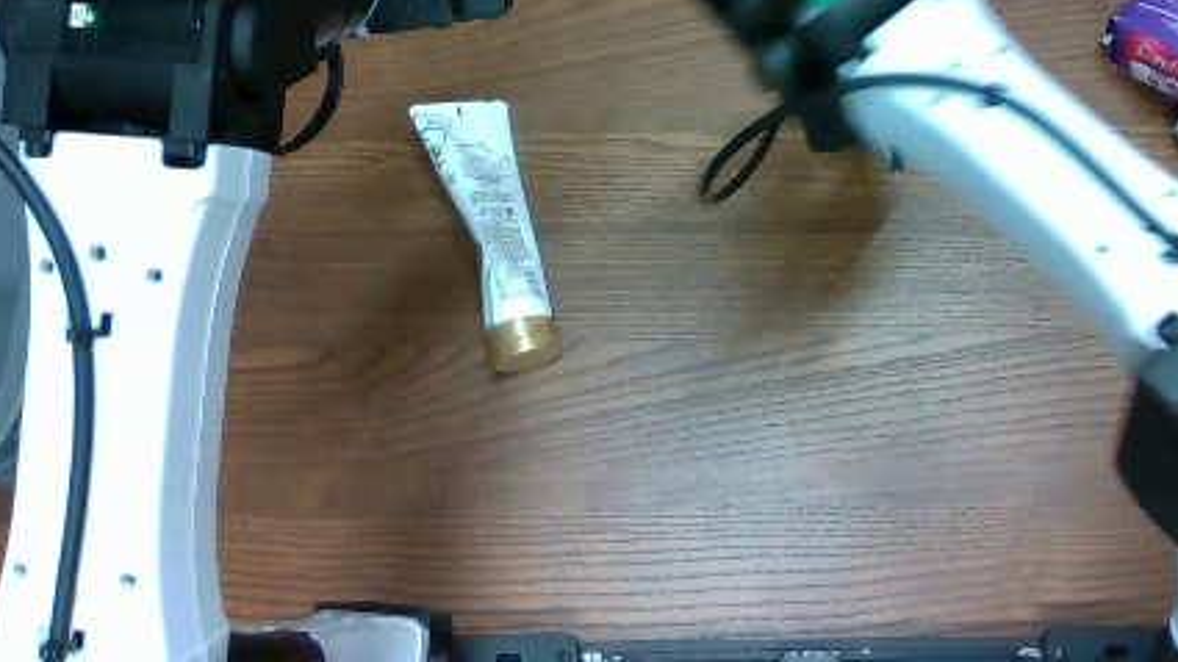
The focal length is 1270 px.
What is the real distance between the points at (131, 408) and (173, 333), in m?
0.025
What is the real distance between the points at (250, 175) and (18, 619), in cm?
14.9
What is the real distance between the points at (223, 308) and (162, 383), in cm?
3.8
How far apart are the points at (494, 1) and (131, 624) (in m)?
0.304
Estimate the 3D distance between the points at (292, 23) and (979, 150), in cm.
26.5
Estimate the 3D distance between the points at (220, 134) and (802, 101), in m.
0.278
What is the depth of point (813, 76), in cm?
56.6
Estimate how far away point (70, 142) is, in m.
0.388
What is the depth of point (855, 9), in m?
0.546
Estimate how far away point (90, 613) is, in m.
0.379
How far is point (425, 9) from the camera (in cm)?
56.6
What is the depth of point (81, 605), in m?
0.379
